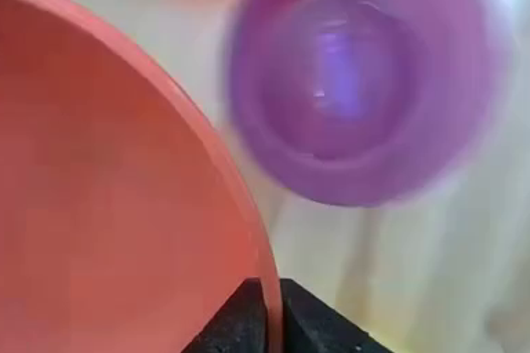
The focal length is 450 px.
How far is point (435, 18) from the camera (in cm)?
22.7
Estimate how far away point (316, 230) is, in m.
0.253
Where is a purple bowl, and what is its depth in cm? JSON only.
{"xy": [365, 62], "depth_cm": 23.2}
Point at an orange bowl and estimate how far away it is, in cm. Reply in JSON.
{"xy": [24, 230], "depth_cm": 13.1}
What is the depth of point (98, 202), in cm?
12.4
